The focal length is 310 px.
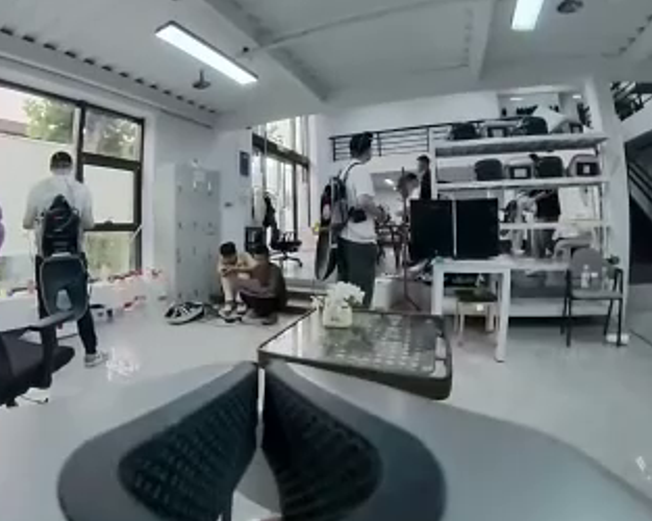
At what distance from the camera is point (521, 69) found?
3.11 m

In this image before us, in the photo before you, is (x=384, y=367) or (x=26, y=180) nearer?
(x=384, y=367)

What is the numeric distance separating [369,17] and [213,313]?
348.8 cm

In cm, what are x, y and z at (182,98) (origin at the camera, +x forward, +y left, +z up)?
(374.6, 199.6, 226.6)

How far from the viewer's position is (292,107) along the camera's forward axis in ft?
13.24

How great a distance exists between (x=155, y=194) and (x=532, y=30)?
4.68 meters

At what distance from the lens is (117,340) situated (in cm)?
254.7

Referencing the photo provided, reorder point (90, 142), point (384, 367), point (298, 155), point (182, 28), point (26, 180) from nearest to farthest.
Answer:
point (384, 367), point (182, 28), point (26, 180), point (90, 142), point (298, 155)

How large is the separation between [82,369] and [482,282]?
13.651 feet

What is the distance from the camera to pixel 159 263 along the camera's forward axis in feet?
11.96

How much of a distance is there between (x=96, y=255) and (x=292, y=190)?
3233 mm

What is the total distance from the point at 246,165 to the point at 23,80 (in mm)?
3481

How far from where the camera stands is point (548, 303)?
10.568ft

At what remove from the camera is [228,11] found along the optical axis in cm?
190.7

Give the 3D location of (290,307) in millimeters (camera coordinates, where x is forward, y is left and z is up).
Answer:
(3640, 400, -547)

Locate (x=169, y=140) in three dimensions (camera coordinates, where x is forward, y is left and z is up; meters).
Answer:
(3.789, 2.150, 1.640)

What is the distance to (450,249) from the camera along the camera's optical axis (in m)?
2.57

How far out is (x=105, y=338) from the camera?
2.55m

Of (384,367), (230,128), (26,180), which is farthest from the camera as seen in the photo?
(230,128)

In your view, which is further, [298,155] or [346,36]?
[298,155]

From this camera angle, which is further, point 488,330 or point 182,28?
point 488,330

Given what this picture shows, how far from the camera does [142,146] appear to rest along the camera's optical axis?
3618mm

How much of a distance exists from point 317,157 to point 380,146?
111.2 centimetres
